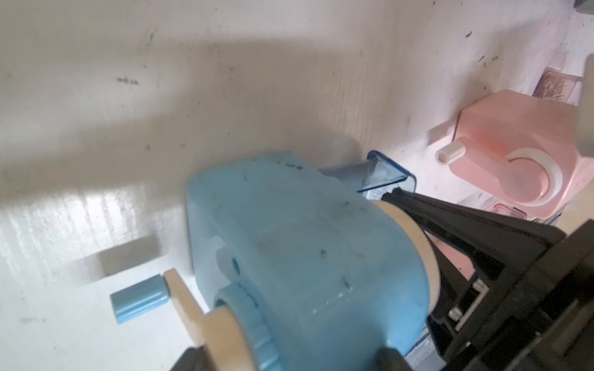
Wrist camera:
[request] pixel (413, 157) vs pixel (95, 266), which is further away
[reply] Pixel (413, 157).
[request] pixel (185, 152) vs pixel (413, 362), which is further away
[reply] Pixel (413, 362).
[request] pixel (304, 24) vs pixel (552, 201), which is further away
[reply] Pixel (552, 201).
[request] What's the distance between pixel (413, 157) and pixel (304, 24), in inches? No need to be exact.
[reply] 5 inches.
[request] Give me the range from the camera to pixel (296, 301). I need it in inches. No need to be exact.
[reply] 3 inches.
